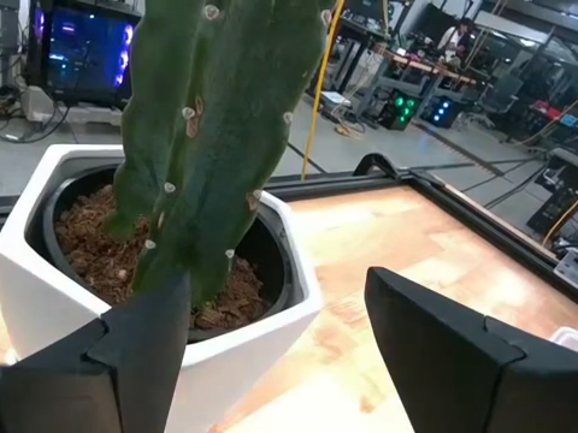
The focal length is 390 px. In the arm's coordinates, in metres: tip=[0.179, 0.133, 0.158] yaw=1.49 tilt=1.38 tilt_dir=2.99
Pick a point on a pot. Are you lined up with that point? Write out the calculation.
Pot: at (233, 375)
Where the gripper would land if lowered straight down: below the picture
Offset right in the picture ≈ 0.008 m
Offset up in the picture ≈ 0.019 m
Picture right, in the arm's axes = (cos(yaw), sin(yaw)) = (cos(1.49), sin(1.49)) = (0.081, 0.997)
Picture up, in the arm's axes = (-sin(yaw), cos(yaw)) = (-0.997, 0.081)
Move = offset right × picture right + offset up × picture up = 0.008 × (0.081, 0.997) + 0.019 × (-0.997, 0.081) = (-0.018, 0.010) m
New position = tip + move = (0.179, 0.133) + (-0.018, 0.010) = (0.161, 0.143) m
Distance to move = √((-0.018)² + 0.010²) = 0.021 m
Lined up (within 0.02 m)? 0.021 ≥ 0.02, so no
